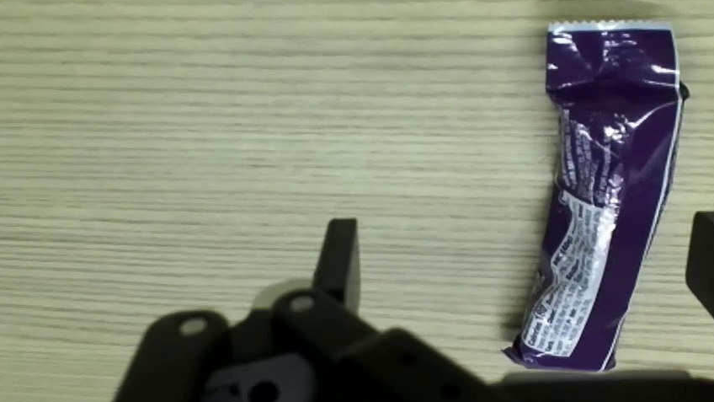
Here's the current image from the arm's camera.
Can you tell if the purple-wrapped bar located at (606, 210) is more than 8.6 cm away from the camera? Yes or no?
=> yes
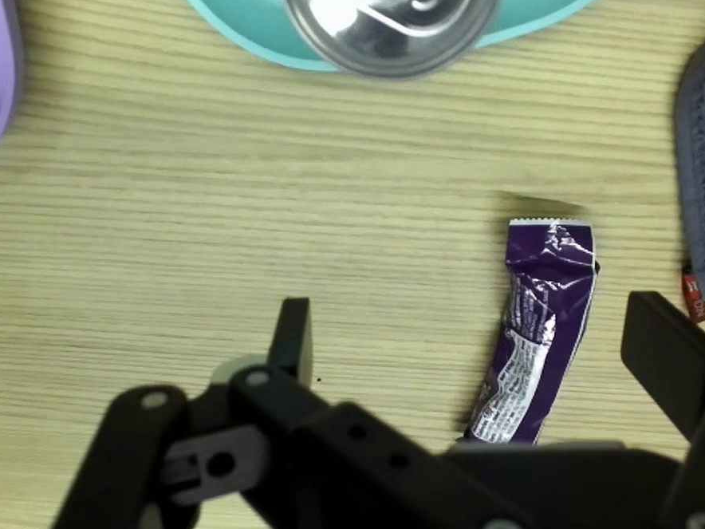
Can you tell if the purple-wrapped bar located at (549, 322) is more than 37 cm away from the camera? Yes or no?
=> no
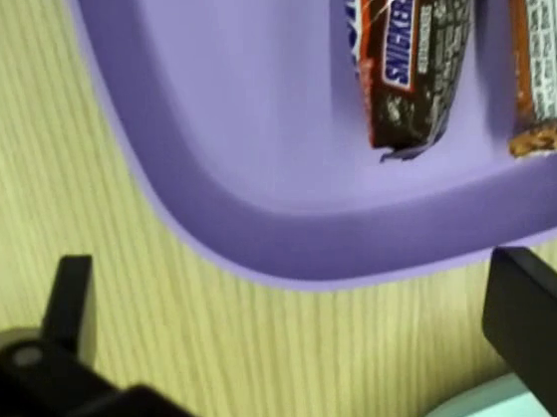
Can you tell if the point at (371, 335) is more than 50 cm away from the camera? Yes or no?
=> no
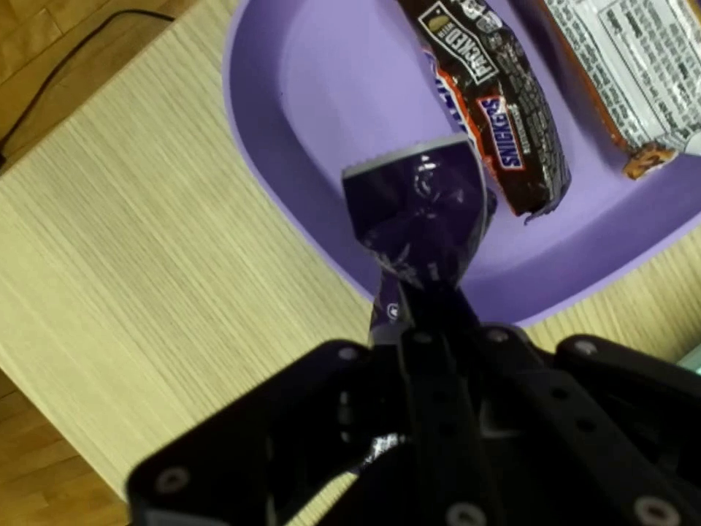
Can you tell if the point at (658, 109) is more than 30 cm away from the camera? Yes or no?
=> no
